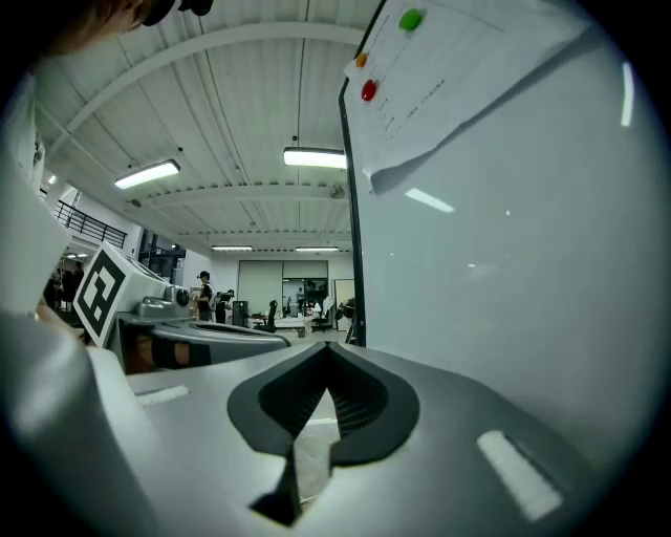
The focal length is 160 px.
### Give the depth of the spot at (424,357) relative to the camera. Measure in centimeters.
8.6 centimeters

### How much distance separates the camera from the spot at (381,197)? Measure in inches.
5.5 inches

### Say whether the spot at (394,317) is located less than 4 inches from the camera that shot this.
no

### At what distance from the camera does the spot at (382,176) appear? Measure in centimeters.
13.5 centimeters

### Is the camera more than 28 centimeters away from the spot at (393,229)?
no

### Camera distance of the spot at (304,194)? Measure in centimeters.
218.1 centimeters

